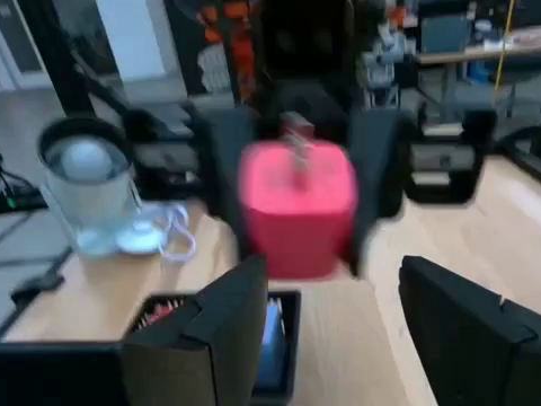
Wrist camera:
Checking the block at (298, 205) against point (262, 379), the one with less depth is the block at (298, 205).
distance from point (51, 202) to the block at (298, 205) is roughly 485 mm
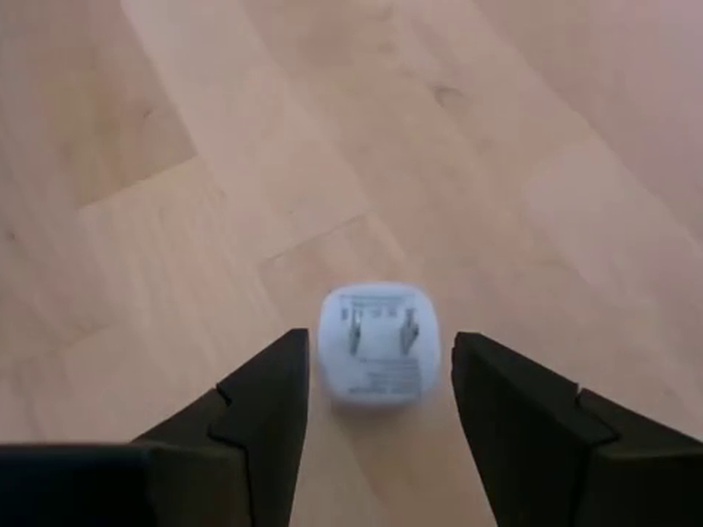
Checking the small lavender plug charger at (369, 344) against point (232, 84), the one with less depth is the small lavender plug charger at (369, 344).
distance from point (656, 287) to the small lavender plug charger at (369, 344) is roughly 106 mm
